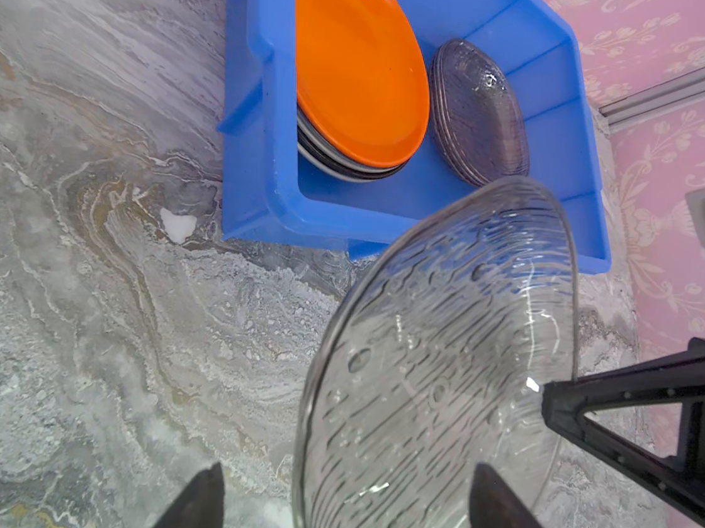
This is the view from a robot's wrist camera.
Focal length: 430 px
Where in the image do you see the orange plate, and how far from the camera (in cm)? (x=356, y=53), 31.5 centimeters
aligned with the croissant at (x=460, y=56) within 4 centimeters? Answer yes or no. I don't see a croissant.
